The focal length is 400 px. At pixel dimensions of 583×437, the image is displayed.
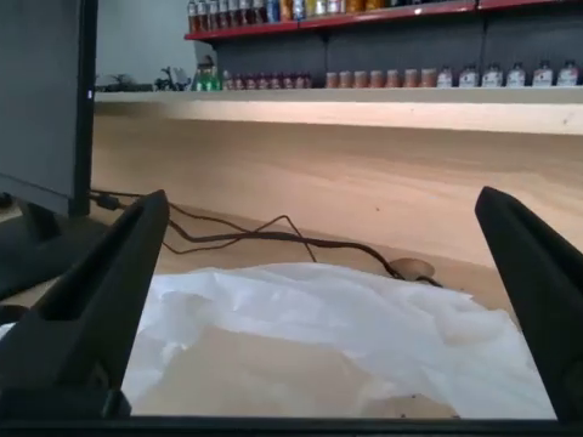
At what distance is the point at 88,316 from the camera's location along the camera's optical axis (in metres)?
0.08

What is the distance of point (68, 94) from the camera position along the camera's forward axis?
1.105 feet

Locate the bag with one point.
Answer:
(322, 334)

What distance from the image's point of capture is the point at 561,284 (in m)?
0.09

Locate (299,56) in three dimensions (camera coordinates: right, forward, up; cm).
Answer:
(4.5, 218.4, 89.3)

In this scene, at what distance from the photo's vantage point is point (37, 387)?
0.06m

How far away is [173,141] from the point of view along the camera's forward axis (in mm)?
608

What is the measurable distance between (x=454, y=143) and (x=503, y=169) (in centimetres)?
5.1

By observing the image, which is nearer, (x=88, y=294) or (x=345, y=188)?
(x=88, y=294)

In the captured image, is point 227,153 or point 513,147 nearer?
point 513,147

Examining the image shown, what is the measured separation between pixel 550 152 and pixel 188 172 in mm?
471

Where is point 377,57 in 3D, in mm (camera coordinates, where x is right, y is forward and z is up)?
(432, 1986, 808)

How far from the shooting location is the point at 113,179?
739 mm

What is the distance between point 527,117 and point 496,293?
7.11 inches

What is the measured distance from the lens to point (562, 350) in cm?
8.3

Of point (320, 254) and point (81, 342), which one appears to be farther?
point (320, 254)

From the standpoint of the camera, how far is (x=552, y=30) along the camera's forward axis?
160.1 centimetres

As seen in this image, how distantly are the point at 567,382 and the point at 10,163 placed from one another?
499 millimetres
